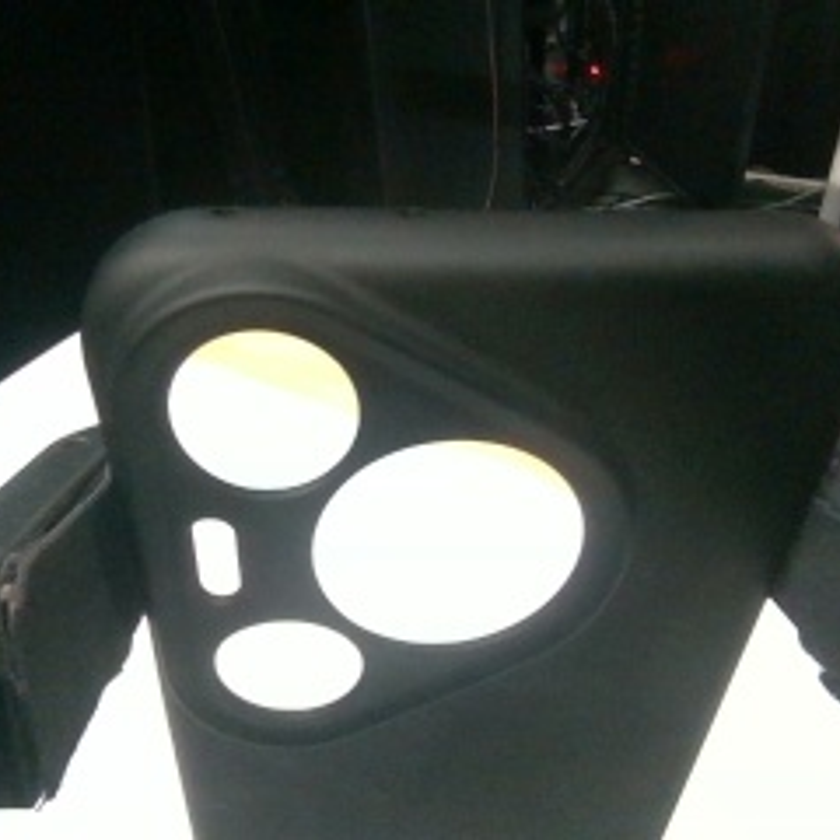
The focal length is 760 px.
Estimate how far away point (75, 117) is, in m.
1.211
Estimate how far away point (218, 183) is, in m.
1.551
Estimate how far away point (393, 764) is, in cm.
9.3
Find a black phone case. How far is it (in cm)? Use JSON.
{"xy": [642, 344], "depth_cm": 7.1}
